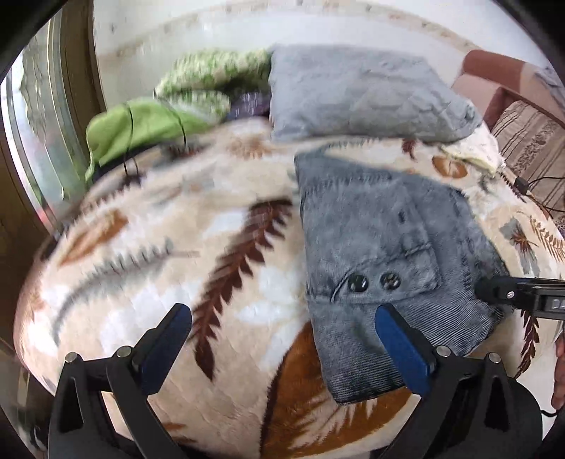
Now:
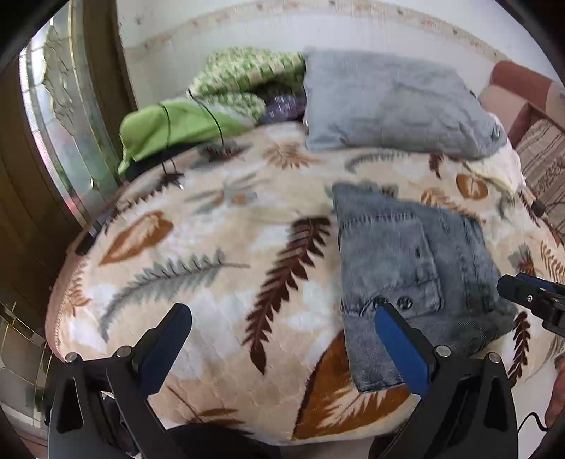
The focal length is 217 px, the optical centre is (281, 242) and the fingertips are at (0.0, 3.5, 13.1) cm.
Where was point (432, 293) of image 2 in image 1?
[425, 267]
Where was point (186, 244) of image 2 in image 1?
[137, 237]
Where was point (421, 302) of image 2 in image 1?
[412, 279]
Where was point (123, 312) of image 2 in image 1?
[72, 313]
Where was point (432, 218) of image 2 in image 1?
[414, 183]
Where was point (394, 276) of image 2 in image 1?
[373, 248]
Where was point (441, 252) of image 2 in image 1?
[431, 218]
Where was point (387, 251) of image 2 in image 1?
[363, 218]
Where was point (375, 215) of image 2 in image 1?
[345, 178]
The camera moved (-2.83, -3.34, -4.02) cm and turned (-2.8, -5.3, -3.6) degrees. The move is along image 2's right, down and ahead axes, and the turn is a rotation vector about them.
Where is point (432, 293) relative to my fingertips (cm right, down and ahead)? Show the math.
In image 1: (425, 267)
Lens distortion: too large to triangulate
Estimated depth ≈ 16.0 cm
Right of the camera ≈ 13.8 cm
Down from the camera ≈ 4.6 cm
Offset = (right, down, depth) − fingertips = (13.8, 4.6, 16.0) − (0.0, 3.5, 13.1) = (13.8, 1.1, 2.9) cm
If I closed now, would that point be between the fingertips? no
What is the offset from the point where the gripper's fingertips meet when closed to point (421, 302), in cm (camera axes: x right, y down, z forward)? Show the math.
In image 1: (412, 279)
Lens distortion: too large to triangulate
Estimated depth ≈ 16.2 cm
Right of the camera ≈ 12.7 cm
Down from the camera ≈ 5.4 cm
Offset = (right, down, depth) − fingertips = (12.7, 5.4, 16.2) − (0.0, 3.5, 13.1) = (12.7, 1.9, 3.1) cm
If I closed now, would that point be between the fingertips? no
